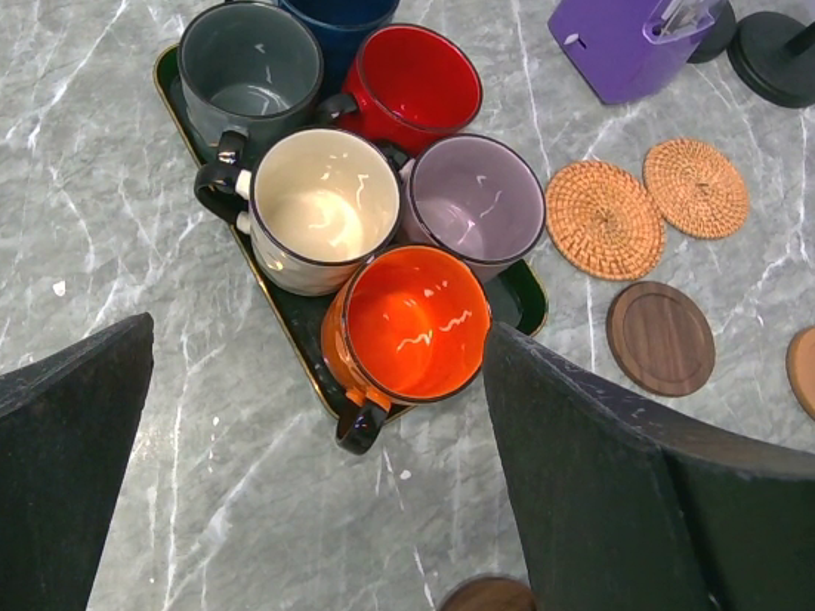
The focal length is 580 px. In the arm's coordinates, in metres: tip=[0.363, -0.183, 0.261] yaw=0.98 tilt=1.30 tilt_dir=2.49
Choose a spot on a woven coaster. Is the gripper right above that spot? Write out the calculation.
Woven coaster: at (605, 227)
Spot straight below the gripper: (256, 441)
Offset right in the picture: about 0.269 m
Offset up in the picture: about 0.173 m
Picture right, in the arm's axes = (cos(yaw), sin(yaw)) = (cos(0.98), sin(0.98)) = (0.557, 0.830)
Picture up, in the arm's axes = (-sin(yaw), cos(yaw)) = (-0.830, 0.557)
Move = offset right * picture right + offset up * picture up = 0.269 * (0.557, 0.830) + 0.173 * (-0.830, 0.557) = (0.006, 0.320) m
Goal = tip + move = (0.363, -0.183) + (0.006, 0.320) = (0.369, 0.137) m
Length of the move = sqrt(0.006^2 + 0.320^2) = 0.320 m
Lined up (within 0.02 m)? 0.320 >= 0.02, so no
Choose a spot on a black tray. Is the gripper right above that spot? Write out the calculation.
Black tray: at (516, 296)
Spot straight below the gripper: (256, 441)
Offset right in the picture: about 0.184 m
Offset up in the picture: about 0.108 m
Picture right, in the arm's axes = (cos(yaw), sin(yaw)) = (cos(0.98), sin(0.98)) = (0.557, 0.830)
Picture up, in the arm's axes = (-sin(yaw), cos(yaw)) = (-0.830, 0.557)
Move = offset right * picture right + offset up * picture up = 0.184 * (0.557, 0.830) + 0.108 * (-0.830, 0.557) = (0.013, 0.213) m
Goal = tip + move = (0.363, -0.183) + (0.013, 0.213) = (0.376, 0.030) m
Length of the move = sqrt(0.013^2 + 0.213^2) = 0.213 m
Lined up (within 0.02 m)? 0.213 >= 0.02, so no
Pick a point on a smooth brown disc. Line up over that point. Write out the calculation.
Smooth brown disc: at (658, 330)
Spot straight below the gripper: (256, 441)
Offset right in the picture: about 0.301 m
Offset up in the picture: about 0.088 m
Picture right, in the arm's axes = (cos(yaw), sin(yaw)) = (cos(0.98), sin(0.98)) = (0.557, 0.830)
Picture up, in the arm's axes = (-sin(yaw), cos(yaw)) = (-0.830, 0.557)
Move = offset right * picture right + offset up * picture up = 0.301 * (0.557, 0.830) + 0.088 * (-0.830, 0.557) = (0.095, 0.299) m
Goal = tip + move = (0.363, -0.183) + (0.095, 0.299) = (0.458, 0.116) m
Length of the move = sqrt(0.095^2 + 0.299^2) = 0.314 m
Lined up before the move (within 0.02 m)? 0.314 >= 0.02, so no
